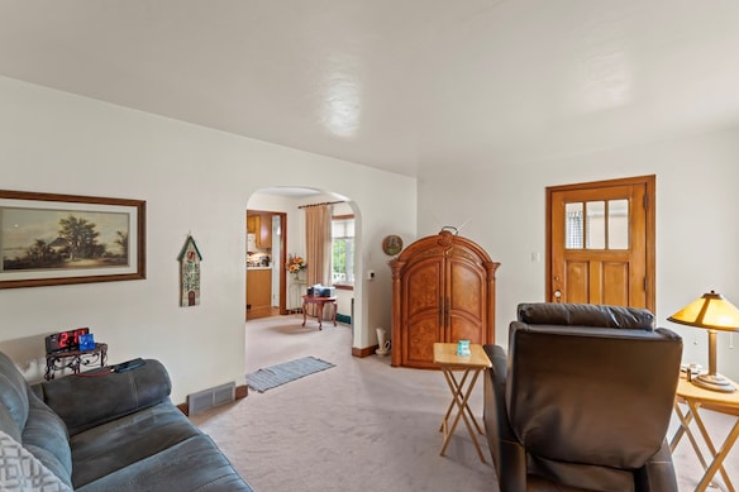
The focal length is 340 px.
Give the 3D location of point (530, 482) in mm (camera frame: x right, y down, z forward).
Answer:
(1016, 1486, 2180)

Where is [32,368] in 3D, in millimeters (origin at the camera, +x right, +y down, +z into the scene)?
(-2166, 787, 2226)

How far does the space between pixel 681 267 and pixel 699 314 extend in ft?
5.45

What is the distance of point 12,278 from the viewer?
2149 mm

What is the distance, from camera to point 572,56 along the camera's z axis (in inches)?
71.9

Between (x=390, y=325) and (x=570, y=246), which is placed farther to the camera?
(x=390, y=325)

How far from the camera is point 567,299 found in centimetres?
404

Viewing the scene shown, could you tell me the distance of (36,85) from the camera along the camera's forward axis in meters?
2.21

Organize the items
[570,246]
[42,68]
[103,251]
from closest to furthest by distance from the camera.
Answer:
[42,68]
[103,251]
[570,246]

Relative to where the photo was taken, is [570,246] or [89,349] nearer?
[89,349]

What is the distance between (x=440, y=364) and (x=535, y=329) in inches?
28.2

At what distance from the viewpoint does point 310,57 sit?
183 cm

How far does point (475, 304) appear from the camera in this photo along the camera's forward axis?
4.04 m

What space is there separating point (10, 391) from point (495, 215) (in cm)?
460

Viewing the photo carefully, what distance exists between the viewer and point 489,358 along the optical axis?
2449mm

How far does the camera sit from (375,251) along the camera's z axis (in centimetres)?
474

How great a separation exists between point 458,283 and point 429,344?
812 millimetres

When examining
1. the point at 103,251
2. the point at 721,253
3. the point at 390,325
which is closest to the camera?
the point at 103,251

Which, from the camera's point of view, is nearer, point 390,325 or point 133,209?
point 133,209

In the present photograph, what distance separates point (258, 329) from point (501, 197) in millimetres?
4524

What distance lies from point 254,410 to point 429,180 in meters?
3.81

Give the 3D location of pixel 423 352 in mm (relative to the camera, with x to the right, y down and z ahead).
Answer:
(651, 1277, 4150)

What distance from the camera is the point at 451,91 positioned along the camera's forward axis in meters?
2.27
